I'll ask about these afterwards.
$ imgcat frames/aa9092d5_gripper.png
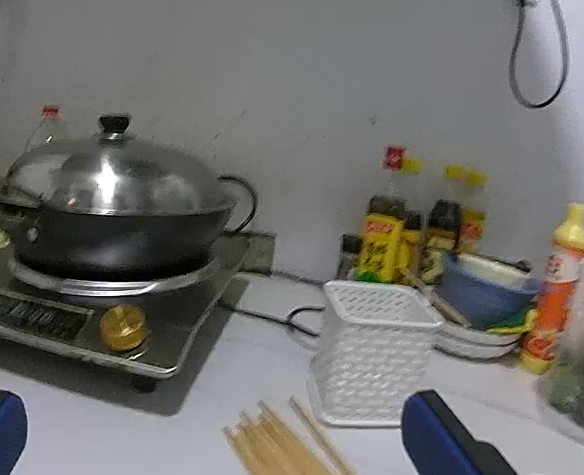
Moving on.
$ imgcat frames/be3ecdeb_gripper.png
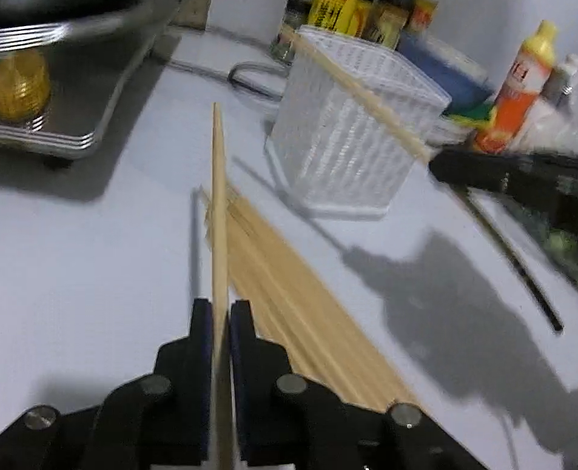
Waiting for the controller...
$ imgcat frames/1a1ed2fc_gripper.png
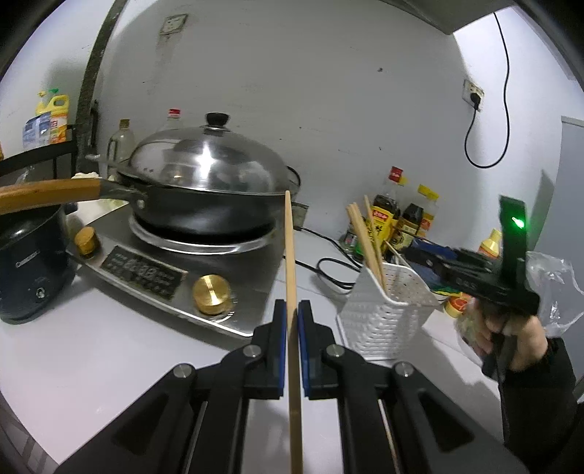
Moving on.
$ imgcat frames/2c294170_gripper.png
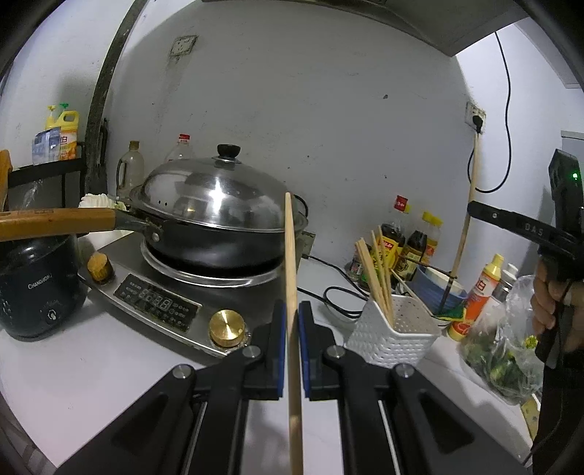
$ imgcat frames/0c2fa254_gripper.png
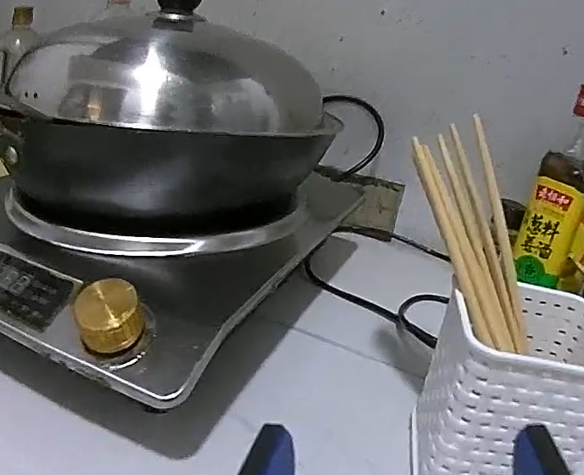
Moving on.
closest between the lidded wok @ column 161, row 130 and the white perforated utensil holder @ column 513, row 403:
white perforated utensil holder
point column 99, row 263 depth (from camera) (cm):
34
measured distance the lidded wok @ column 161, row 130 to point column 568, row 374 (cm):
27
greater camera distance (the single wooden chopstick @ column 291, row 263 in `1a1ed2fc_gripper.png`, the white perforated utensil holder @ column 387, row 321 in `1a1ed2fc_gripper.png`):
white perforated utensil holder
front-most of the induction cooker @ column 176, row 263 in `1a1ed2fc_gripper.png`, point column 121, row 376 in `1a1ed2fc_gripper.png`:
point column 121, row 376 in `1a1ed2fc_gripper.png`
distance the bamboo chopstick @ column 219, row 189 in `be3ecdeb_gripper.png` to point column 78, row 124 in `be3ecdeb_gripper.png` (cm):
10
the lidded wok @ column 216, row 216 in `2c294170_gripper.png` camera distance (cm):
27
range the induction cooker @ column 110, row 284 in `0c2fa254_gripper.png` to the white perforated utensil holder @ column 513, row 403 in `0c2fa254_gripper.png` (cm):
23
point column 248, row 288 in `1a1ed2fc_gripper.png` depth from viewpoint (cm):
26
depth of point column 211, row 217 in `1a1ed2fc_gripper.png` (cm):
26
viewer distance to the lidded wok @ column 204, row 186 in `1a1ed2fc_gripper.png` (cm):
25
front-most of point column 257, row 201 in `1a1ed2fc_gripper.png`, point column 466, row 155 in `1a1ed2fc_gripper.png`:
point column 257, row 201 in `1a1ed2fc_gripper.png`
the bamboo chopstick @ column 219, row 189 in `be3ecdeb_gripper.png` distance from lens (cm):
16
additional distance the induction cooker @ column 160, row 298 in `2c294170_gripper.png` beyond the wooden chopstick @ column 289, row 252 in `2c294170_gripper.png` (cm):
9
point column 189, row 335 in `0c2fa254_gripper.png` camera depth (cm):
29
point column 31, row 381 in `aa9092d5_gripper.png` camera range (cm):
39
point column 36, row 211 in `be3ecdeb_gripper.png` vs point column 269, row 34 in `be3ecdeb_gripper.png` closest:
point column 36, row 211 in `be3ecdeb_gripper.png`
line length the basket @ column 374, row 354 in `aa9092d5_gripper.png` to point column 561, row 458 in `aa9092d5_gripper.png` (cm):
25
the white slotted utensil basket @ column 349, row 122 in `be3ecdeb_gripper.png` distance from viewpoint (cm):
24
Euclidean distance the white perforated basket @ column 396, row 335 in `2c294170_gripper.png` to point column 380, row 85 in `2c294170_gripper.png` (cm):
64
